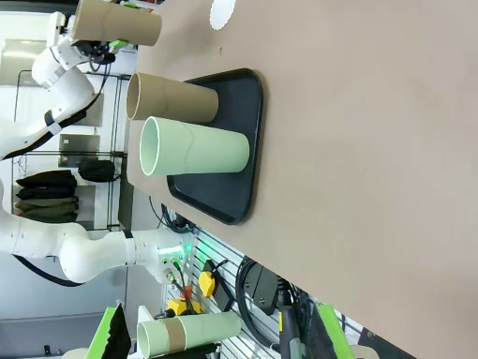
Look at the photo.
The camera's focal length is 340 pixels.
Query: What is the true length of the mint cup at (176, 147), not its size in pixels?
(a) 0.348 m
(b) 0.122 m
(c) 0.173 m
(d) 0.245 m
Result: (c)
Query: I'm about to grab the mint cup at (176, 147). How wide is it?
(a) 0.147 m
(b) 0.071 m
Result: (b)
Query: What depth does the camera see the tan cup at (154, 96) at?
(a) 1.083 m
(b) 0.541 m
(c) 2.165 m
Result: (b)
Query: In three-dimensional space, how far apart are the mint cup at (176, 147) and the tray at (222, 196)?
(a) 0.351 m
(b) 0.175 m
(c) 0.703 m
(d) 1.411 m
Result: (b)
